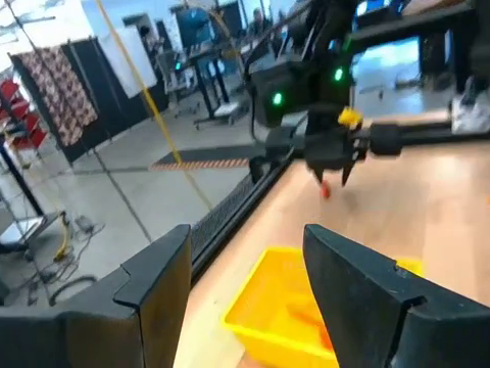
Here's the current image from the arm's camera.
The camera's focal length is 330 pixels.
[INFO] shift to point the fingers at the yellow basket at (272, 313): 4.5 centimeters right / 18.6 centimeters down.
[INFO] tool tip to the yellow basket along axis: 18.3 centimeters.
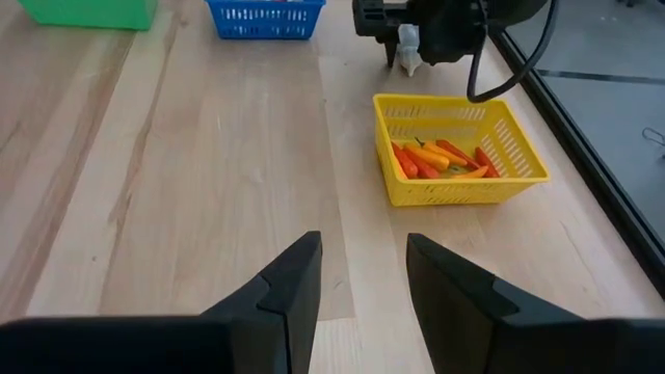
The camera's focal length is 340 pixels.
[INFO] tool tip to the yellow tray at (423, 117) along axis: 27.3 centimeters.
